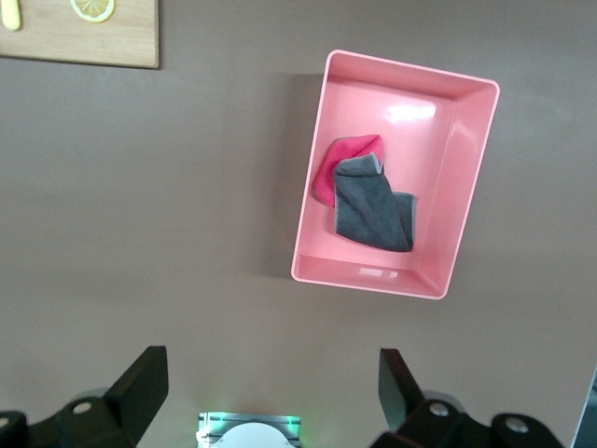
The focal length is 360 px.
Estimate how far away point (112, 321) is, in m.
0.631
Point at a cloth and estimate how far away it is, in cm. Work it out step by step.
Position in the image: (374, 217)
Edge pixels: (374, 153), (374, 246)
Size in the image = 246 - 153 = 93 px
Physical size ≈ 15.6 cm
Distance from the camera = focal length × physical size / size in the image = 360 × 15.6 / 93 = 60.4 cm
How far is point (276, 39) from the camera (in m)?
0.552
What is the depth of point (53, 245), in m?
0.598
